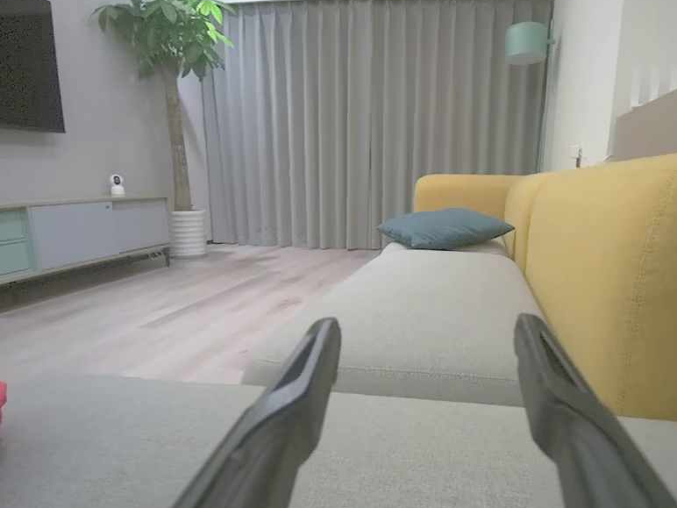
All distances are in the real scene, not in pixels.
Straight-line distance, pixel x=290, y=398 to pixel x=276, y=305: 2.19 m.
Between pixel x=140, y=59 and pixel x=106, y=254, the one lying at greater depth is pixel x=140, y=59.
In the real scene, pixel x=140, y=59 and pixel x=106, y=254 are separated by 1.53 m, point to point.
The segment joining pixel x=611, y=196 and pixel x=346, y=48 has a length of 3.55 m.
